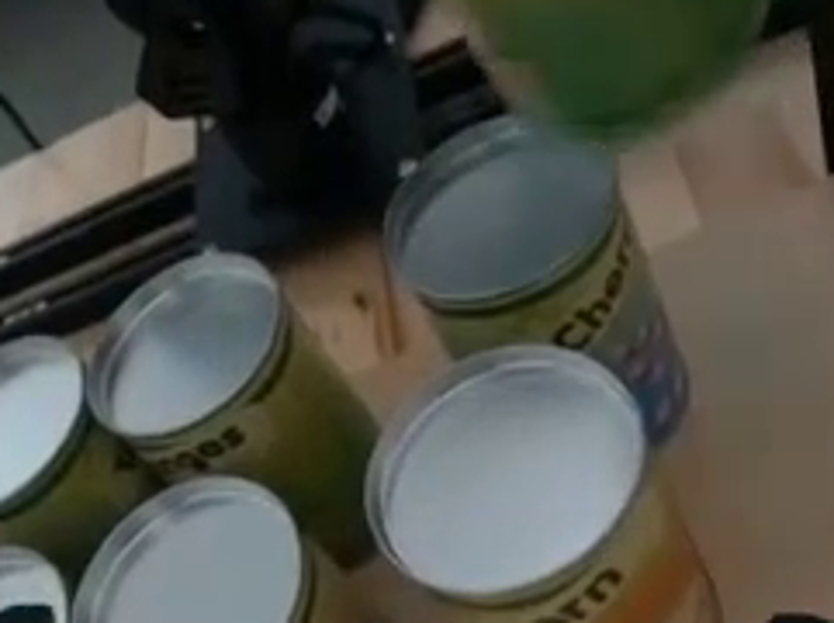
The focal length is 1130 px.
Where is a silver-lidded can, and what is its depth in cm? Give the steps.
Position in the image: (510, 240)
Opposite edges: (394, 194), (663, 313)
Span in the image = sqrt((663 - 394)^2 + (313 - 194)^2) = 294 px
True span ≈ 8.7 cm
Depth = focal length * true span / span in the image = 1130 * 8.7 / 294 = 33.4 cm
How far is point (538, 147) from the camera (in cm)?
31.8
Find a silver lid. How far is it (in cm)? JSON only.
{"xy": [185, 600], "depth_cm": 28.7}
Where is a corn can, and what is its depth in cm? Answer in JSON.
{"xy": [524, 517], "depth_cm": 25.5}
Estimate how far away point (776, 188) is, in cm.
45.3
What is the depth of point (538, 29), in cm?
24.5
